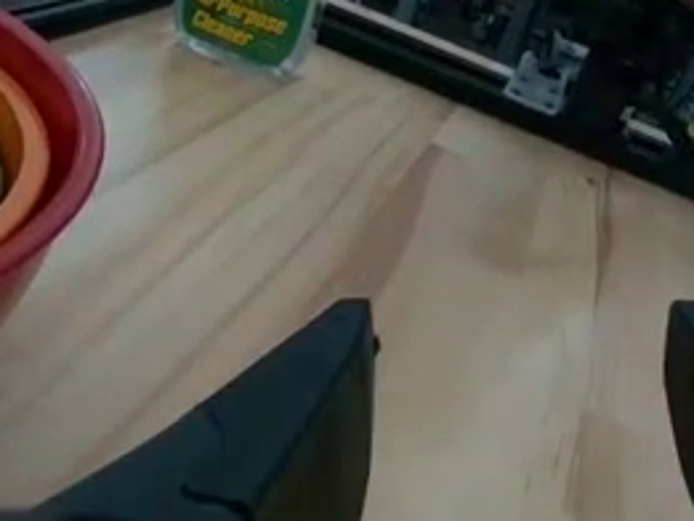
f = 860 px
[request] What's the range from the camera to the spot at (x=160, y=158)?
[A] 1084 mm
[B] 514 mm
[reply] B
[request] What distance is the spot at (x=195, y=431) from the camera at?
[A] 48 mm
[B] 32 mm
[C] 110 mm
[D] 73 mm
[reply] D
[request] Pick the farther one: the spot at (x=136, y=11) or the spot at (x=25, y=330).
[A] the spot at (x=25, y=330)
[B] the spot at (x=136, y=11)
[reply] B
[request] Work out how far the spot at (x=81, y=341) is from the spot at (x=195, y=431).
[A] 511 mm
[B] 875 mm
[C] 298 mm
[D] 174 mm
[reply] C
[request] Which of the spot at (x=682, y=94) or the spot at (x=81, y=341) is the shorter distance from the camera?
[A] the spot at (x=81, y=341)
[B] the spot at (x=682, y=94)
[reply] A
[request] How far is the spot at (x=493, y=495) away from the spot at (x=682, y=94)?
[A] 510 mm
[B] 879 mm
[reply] A
